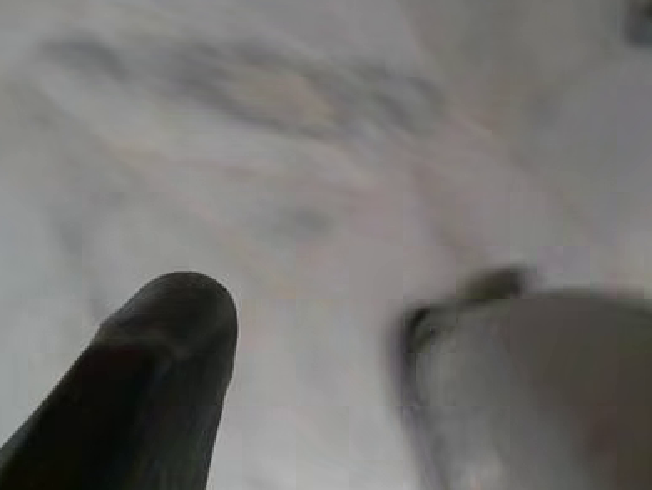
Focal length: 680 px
Operator: What's the camera's distance to the spot at <122, 437>?
Robot: 6.4cm
Operator: If I'm looking through this camera, how far away is the spot at <171, 218>?
Robot: 60.5cm
Operator: Taking depth into account, what's the distance between the spot at <445, 278> and the spot at <326, 30>?
Robot: 23.5cm
Operator: Less than 100cm between the lens and the spot at <326, 30>? (Y/N)
Robot: Y
Operator: So how far away from us is the spot at <49, 164> in this picture?
Robot: 62.0cm
Operator: What's the distance from my viewpoint to the spot at <216, 72>?
Robot: 60.5cm
